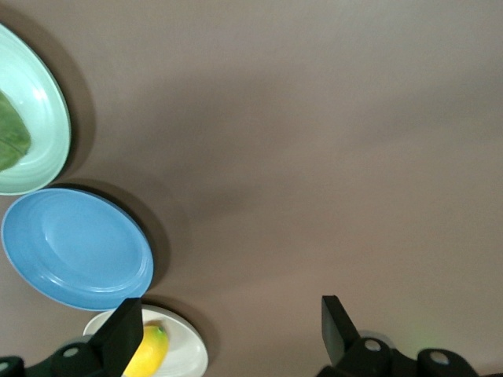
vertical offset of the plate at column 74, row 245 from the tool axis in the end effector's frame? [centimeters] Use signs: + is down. 4.4
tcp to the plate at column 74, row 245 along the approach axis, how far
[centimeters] 24.3
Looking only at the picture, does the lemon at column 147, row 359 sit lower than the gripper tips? yes
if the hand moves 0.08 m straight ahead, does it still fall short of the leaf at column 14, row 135 yes
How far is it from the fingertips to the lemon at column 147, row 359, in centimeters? 35.4
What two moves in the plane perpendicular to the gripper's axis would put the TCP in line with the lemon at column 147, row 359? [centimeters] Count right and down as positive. -13.9, 21.3
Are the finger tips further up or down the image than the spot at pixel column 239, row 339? up
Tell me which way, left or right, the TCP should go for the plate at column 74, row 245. left
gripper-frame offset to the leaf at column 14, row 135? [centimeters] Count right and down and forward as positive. -25.0, -9.9, 18.2
